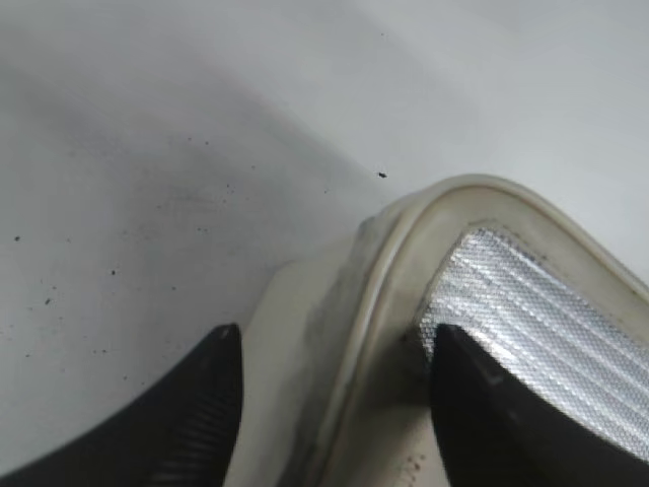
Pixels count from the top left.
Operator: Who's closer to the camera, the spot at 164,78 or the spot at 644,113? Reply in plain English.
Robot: Of the spot at 164,78 and the spot at 644,113, the one in front from the camera's view is the spot at 164,78.
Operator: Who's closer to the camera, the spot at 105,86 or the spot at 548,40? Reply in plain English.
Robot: Of the spot at 105,86 and the spot at 548,40, the one in front from the camera's view is the spot at 105,86.
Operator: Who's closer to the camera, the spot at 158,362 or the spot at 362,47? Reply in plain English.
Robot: Of the spot at 158,362 and the spot at 362,47, the one in front from the camera's view is the spot at 158,362.
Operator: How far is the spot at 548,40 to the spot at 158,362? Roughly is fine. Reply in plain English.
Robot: distance from the spot at 548,40 to the spot at 158,362 is roughly 30 cm
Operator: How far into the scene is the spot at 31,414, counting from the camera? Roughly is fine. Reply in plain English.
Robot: The spot at 31,414 is at a depth of 22 cm.
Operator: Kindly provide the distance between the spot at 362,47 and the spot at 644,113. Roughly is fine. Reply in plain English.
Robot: Between the spot at 362,47 and the spot at 644,113, the distance is 20 cm.
